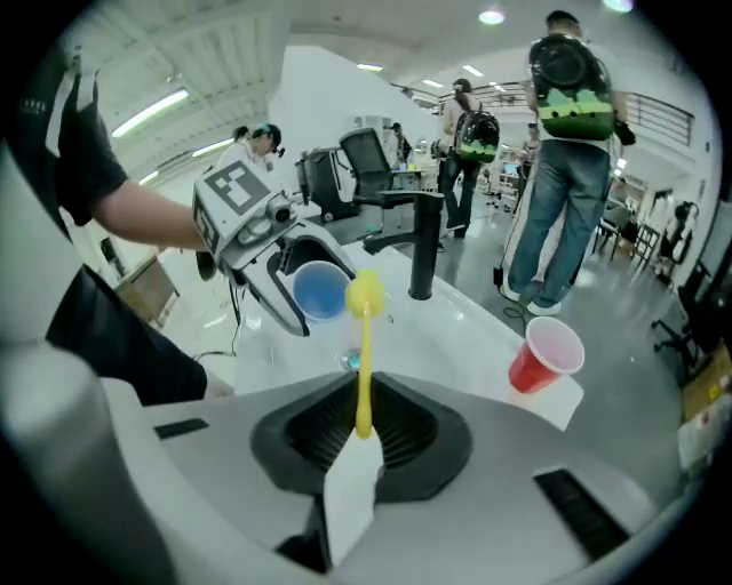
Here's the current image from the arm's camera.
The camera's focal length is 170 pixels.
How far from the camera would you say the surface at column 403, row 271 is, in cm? 39.5 cm
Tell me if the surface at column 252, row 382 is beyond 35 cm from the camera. no
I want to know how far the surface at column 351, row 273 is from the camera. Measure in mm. 223 mm
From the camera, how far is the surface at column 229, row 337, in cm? 119.7 cm
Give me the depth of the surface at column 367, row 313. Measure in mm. 146 mm
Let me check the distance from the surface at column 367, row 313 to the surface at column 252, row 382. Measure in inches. 9.1 in
